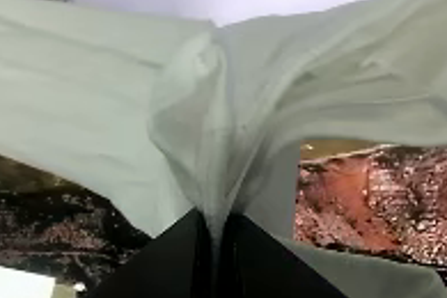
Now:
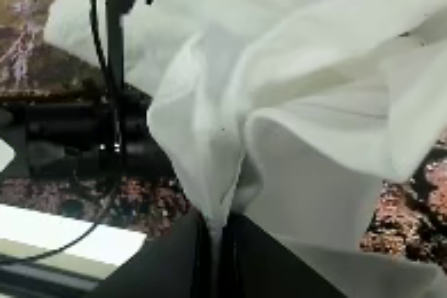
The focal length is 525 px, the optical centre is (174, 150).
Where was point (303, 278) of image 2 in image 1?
on the gripper
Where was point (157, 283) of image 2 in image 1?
on the gripper
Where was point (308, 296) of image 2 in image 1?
on the gripper
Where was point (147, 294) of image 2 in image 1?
on the gripper
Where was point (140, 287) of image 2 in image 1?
on the gripper
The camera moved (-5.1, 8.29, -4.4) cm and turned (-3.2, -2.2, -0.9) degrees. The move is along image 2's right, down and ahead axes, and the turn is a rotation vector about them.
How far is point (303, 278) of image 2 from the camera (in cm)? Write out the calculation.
Match in image 1: it moves with the camera, so can't triangulate
Depth ≈ 11.8 cm
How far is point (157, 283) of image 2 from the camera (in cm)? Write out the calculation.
Match in image 1: it moves with the camera, so can't triangulate
Depth ≈ 11.3 cm
